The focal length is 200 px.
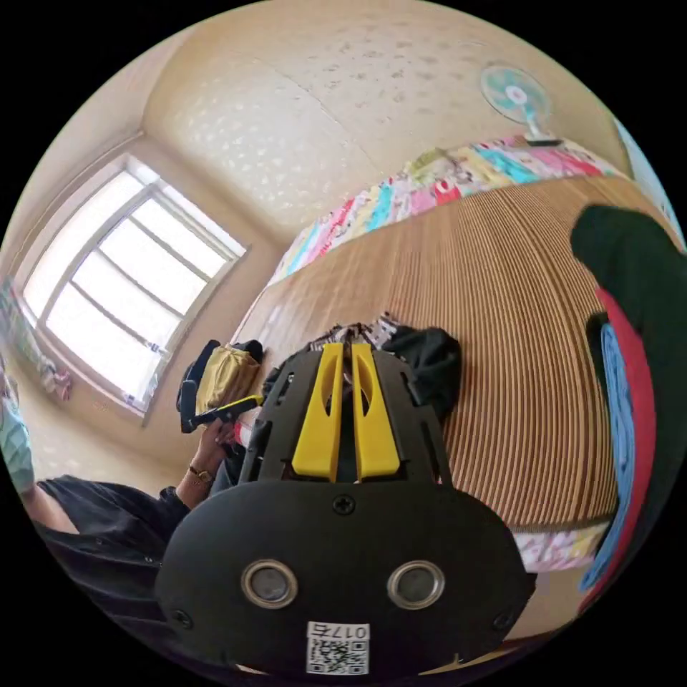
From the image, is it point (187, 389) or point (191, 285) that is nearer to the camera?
point (187, 389)

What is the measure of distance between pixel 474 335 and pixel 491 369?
0.230 feet

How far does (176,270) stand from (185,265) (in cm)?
10.3

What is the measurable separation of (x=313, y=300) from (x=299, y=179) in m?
1.347

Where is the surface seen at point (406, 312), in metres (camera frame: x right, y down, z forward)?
(0.142, -0.089, 0.431)

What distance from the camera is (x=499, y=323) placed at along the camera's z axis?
27.9 cm

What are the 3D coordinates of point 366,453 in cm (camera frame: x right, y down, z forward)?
(0.8, 3.5, 6.4)

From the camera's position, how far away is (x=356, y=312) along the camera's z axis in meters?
0.546

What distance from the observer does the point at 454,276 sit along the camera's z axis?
15.39 inches

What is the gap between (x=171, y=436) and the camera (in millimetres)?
1179

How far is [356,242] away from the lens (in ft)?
2.661

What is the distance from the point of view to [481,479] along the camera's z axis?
0.189 m

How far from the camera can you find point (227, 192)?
1471mm

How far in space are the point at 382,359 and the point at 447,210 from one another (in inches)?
28.98

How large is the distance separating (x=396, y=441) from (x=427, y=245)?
596mm

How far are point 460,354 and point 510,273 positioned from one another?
0.215 meters

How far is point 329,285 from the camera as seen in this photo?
73.6cm

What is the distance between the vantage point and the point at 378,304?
0.504 m

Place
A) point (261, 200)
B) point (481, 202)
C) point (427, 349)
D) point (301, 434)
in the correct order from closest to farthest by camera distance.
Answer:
point (301, 434) < point (427, 349) < point (481, 202) < point (261, 200)

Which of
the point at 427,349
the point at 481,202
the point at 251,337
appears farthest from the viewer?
the point at 251,337

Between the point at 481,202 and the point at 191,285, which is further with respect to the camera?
the point at 191,285

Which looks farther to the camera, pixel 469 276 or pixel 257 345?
pixel 257 345

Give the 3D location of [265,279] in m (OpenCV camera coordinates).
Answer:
(-0.792, -0.738, 1.882)
